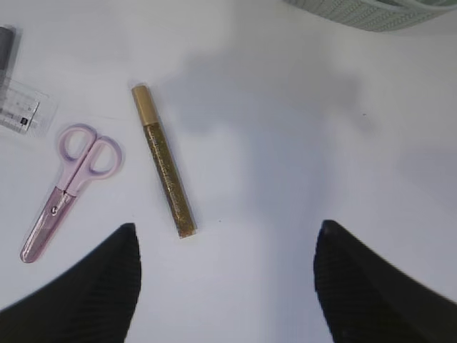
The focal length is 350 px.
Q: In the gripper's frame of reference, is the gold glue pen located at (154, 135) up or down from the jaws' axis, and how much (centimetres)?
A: down 3 cm
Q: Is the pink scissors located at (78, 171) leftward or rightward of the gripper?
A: left
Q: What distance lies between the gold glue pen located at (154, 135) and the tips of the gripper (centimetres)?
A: approximately 18 cm
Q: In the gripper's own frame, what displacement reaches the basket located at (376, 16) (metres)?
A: right 0.11 m, up 0.06 m, forward 0.16 m
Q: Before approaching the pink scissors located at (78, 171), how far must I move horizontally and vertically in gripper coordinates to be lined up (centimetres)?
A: left 12 cm, down 6 cm
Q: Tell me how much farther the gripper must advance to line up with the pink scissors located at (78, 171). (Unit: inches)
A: approximately 7 in
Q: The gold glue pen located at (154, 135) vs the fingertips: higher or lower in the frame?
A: higher
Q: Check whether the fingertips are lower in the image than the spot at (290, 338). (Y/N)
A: N
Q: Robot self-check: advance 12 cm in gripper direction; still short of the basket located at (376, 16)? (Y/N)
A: Y
